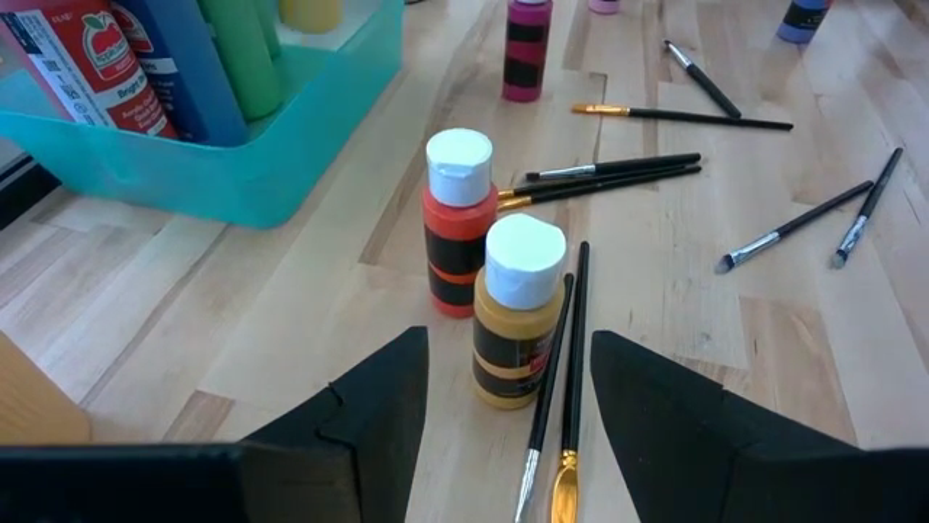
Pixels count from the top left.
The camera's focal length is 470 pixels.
Q: With only the camera's flash as light, would the ochre bottle at pixel (517, 288) receive less flash light than the blue paint bottle at pixel (166, 29)?
(1) no
(2) yes
A: 1
Q: If the ochre bottle at pixel (517, 288) were picked up and set down right beside the red bottle at pixel (63, 31), would it have moved mostly toward the camera or away from the camera?
(1) away from the camera
(2) toward the camera
A: 1
Q: To carry the blue paint bottle at pixel (166, 29) over to the ochre bottle at pixel (517, 288), should the arm head toward the left side of the frame?
(1) yes
(2) no
A: 2
Q: If we want the blue paint bottle at pixel (166, 29) and the ochre bottle at pixel (517, 288) less likely to touch, which way should the blue paint bottle at pixel (166, 29) be nudged sideways in the picture, left or right?
(1) right
(2) left
A: 2
